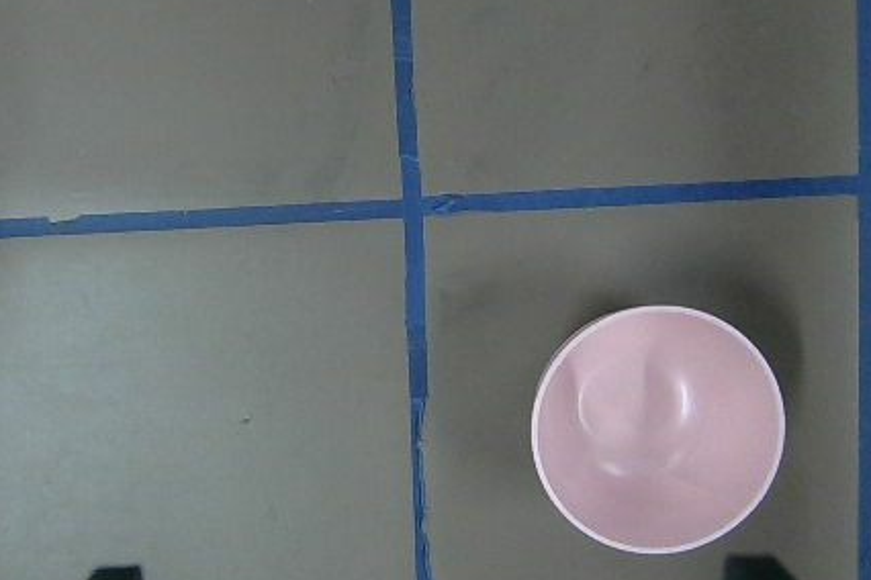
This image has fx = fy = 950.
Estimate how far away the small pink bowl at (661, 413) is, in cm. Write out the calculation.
Real span ≈ 12.1 cm
Edges: (532, 429), (784, 429)
Span in the image = 784 − 532 = 252 px
Depth = focal length × real span / span in the image = 950 × 12.1 / 252 = 45.6 cm
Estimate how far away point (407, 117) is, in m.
0.49
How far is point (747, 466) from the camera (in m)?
0.47
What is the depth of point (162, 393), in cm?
50.6
